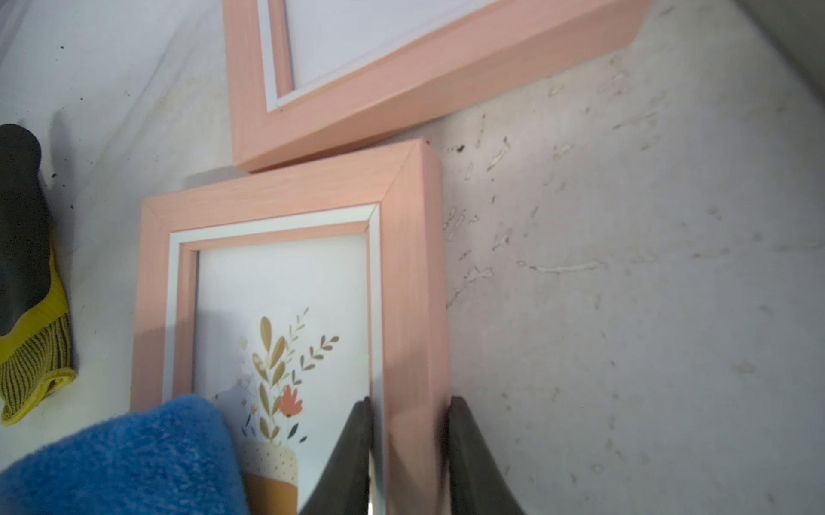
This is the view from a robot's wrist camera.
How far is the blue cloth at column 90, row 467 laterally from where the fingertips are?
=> 12.1 cm left
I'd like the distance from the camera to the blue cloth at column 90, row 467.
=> roughly 10.9 cm
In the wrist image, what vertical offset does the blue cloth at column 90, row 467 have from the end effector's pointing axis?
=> 2.9 cm down
